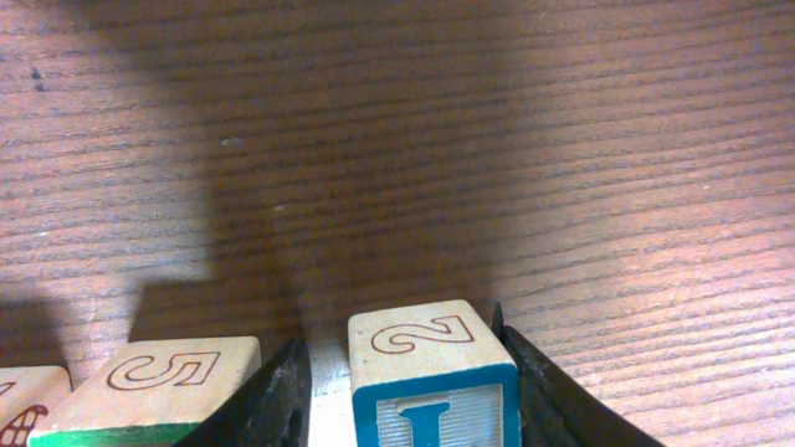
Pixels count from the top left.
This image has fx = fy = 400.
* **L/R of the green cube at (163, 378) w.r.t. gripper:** left
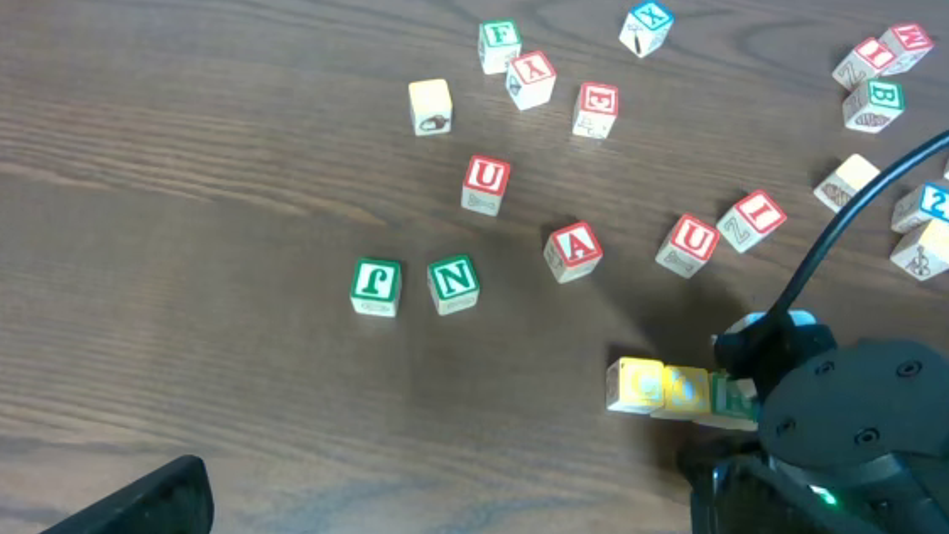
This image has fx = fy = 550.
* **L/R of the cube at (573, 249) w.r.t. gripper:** right
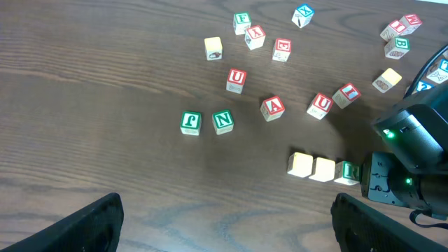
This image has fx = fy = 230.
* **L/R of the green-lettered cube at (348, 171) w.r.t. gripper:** right
